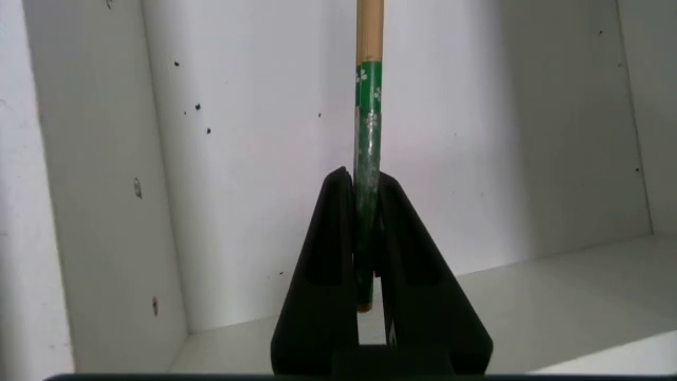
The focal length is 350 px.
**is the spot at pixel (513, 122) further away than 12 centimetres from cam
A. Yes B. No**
A

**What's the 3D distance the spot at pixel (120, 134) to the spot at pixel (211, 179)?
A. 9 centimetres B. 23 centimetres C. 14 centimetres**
A

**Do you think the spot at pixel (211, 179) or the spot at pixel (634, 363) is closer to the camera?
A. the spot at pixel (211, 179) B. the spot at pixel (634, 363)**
B

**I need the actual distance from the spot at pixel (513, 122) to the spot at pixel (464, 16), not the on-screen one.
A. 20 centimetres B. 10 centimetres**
B

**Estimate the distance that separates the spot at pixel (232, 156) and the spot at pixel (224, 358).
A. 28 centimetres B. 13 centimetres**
B

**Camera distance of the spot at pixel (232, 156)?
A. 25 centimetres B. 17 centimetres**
A

